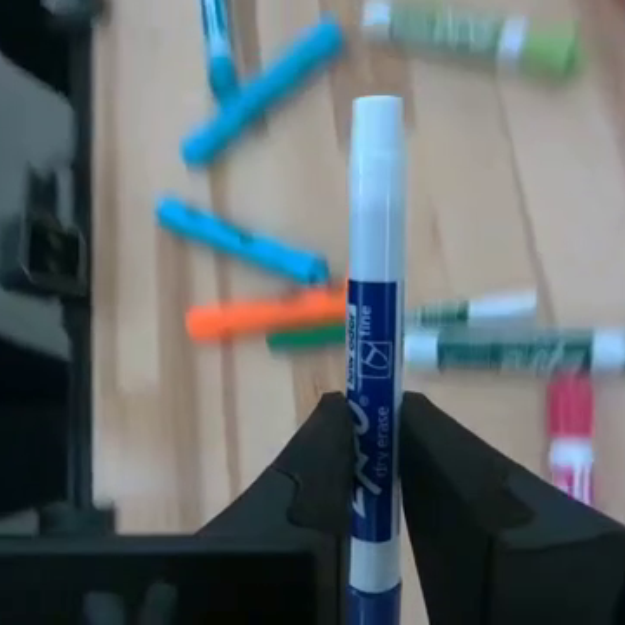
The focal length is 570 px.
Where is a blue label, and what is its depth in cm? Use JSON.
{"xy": [374, 313], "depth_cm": 9.5}
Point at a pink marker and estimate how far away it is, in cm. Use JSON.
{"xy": [570, 384], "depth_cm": 23.2}
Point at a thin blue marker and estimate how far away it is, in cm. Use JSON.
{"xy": [377, 157], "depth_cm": 9.3}
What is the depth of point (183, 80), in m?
0.385
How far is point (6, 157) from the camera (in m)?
1.993
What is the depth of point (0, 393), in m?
0.763
